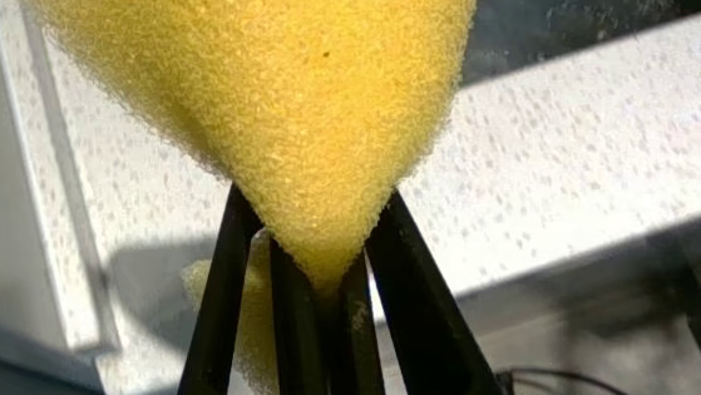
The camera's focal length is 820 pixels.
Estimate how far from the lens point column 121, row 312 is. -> 0.366 metres
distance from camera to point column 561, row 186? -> 0.392 metres
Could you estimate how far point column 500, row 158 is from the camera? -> 0.394 metres
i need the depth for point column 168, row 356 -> 0.360 metres
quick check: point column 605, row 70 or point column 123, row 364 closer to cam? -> Point column 123, row 364
